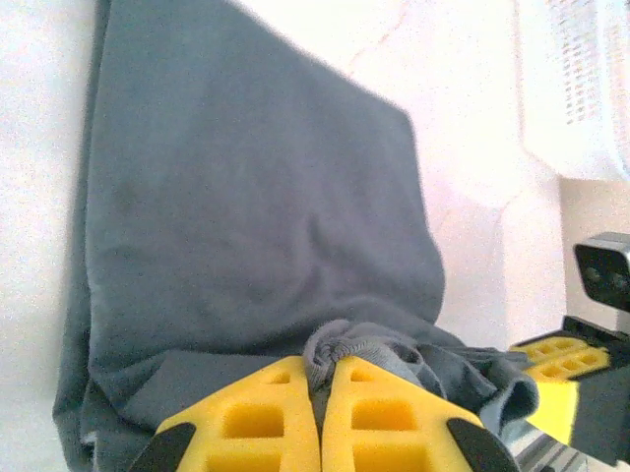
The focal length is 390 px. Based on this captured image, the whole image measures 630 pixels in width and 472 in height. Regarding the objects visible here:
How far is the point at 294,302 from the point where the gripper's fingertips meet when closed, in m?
0.127

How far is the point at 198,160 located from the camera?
0.616 ft

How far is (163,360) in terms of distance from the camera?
16.0cm

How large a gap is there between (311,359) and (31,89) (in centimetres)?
14.4

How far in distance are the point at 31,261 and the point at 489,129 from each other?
0.464 metres

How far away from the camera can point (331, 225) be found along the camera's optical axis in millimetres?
248

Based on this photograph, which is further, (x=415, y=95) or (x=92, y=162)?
(x=415, y=95)

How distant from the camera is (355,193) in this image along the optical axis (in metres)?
0.269

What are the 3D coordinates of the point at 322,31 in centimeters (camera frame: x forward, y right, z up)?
(26.0, 0.5, 13.8)

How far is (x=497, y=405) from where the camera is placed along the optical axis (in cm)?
18.4

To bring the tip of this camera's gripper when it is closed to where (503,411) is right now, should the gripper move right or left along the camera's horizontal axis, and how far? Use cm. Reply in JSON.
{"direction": "right", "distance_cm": 9.4}

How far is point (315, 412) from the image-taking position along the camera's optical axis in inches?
2.70

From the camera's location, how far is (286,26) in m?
0.237

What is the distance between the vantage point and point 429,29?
37.0 cm

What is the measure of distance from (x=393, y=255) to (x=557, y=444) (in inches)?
18.82

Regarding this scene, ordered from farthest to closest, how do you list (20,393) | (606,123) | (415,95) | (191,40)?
1. (606,123)
2. (415,95)
3. (191,40)
4. (20,393)

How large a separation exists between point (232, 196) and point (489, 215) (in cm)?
33.5

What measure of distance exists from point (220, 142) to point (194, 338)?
0.097 meters

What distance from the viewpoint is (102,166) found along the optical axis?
0.157 m

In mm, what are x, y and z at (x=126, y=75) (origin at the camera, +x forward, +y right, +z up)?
(167, -82, 70)

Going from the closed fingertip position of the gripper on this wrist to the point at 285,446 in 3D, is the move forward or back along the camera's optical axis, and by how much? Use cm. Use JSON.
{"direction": "back", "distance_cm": 3.6}

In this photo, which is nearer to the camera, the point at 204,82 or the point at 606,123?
the point at 204,82

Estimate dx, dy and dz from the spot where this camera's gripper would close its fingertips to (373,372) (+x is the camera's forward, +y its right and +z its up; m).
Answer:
(-0.011, 0.011, 0.006)

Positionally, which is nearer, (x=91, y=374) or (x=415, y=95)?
(x=91, y=374)

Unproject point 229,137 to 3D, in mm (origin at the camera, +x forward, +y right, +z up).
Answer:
(201, -45, 51)

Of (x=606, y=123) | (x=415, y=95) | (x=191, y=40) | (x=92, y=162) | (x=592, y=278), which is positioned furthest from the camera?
(x=606, y=123)

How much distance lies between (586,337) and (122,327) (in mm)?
273
